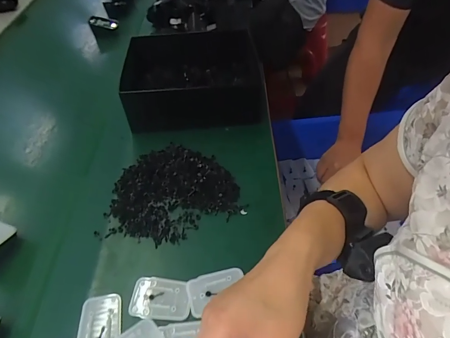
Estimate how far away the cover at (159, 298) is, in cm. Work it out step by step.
Opposite edges: (128, 306), (190, 306)
Real size ≈ 7.1 cm
Apparent size = 190 - 128 = 62 px
Focal length ≈ 310 px
Depth = focal length · real size / apparent size = 310 · 7.1 / 62 = 35.5 cm
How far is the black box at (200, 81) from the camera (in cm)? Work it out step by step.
Opposite edges: (119, 86), (261, 75)
Real size ≈ 27.0 cm
Apparent size = √((261 - 119)² + (86 - 75)²) = 142 px
Depth = focal length · real size / apparent size = 310 · 27.0 / 142 = 58.9 cm
